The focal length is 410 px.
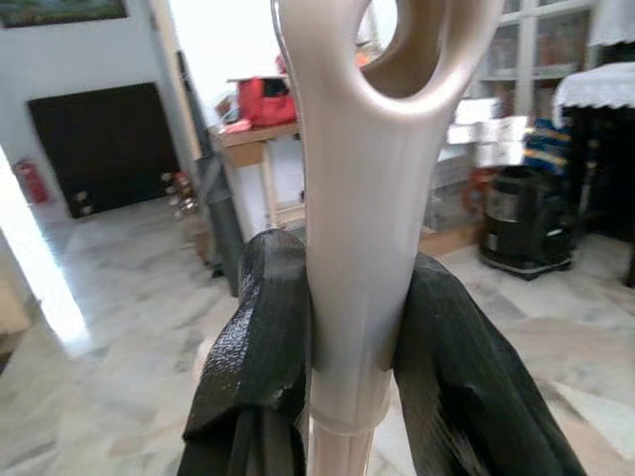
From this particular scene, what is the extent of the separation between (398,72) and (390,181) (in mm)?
22

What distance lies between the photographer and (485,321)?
0.071 meters

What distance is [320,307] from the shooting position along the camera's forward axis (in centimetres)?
7.8

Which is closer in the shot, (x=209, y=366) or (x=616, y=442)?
(x=209, y=366)

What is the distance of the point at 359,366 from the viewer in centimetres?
8.4

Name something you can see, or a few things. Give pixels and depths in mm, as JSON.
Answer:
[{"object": "beige broom handle", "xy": [361, 258], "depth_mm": 68}]

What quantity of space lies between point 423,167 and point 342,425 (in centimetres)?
6.7

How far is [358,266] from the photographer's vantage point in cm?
6.9

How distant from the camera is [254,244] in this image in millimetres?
98

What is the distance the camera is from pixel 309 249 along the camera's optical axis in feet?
0.248

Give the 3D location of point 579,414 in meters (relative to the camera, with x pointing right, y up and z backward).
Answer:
(0.660, -0.463, -1.036)

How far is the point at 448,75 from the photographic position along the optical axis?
6.2 centimetres

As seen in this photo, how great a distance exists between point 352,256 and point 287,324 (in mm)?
16

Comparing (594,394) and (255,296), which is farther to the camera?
(594,394)

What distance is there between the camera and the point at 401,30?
6.8 centimetres

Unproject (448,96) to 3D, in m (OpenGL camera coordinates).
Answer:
(0.019, 0.021, -0.062)

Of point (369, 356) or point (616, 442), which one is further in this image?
point (616, 442)
